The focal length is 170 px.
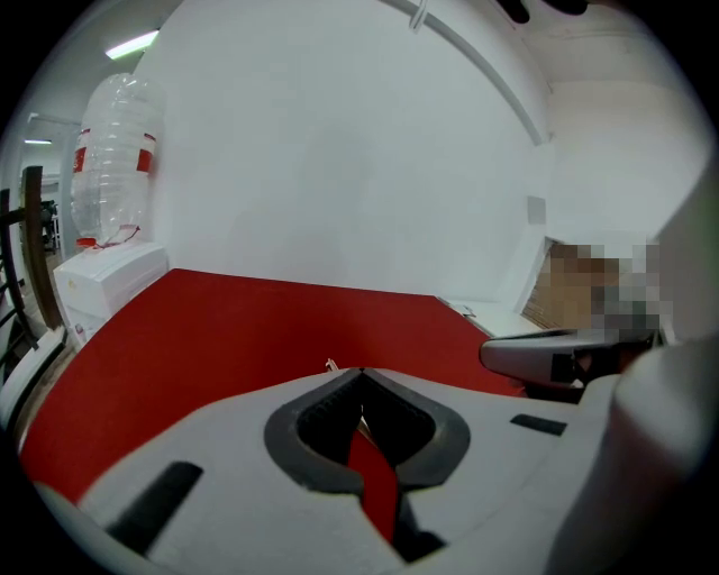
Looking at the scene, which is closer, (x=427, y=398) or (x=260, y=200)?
(x=427, y=398)

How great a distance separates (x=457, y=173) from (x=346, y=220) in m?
0.576

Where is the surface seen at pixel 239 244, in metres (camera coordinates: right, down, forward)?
(-0.391, -0.138, 0.477)

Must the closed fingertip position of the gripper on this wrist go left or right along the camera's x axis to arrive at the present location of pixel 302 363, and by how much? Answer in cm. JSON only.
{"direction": "left", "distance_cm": 11.6}

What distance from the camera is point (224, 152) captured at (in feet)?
1.139

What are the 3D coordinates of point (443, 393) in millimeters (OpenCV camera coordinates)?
(38, 49, 65)

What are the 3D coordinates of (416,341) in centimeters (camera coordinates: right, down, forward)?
(15.9, 15.7, 45.3)

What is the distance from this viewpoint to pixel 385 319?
52.7cm

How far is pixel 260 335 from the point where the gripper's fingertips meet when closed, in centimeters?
31.0

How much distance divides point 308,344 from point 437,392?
323 millimetres

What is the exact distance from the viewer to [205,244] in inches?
17.03

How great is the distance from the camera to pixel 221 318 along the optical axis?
1.059 ft

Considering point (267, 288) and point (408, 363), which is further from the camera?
point (267, 288)

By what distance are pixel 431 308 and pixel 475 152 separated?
812mm

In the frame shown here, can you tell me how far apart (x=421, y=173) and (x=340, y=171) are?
1.083 feet

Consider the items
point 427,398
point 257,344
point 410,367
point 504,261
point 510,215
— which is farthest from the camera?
point 504,261

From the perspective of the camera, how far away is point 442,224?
0.708m

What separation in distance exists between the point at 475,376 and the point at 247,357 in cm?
52.8

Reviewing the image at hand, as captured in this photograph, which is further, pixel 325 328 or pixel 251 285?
pixel 251 285

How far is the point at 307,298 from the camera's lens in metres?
0.518

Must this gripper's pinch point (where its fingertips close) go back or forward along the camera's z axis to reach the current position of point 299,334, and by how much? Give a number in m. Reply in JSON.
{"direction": "forward", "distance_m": 0.255}

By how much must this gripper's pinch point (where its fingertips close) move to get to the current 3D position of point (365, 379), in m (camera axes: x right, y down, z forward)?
(-0.005, 0.002, -0.015)

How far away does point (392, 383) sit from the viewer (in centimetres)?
8.2

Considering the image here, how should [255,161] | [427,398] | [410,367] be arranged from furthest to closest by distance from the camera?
[255,161], [410,367], [427,398]

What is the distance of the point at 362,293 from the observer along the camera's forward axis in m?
0.663

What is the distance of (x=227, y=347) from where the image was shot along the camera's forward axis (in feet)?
0.867

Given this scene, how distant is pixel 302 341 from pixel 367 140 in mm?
651
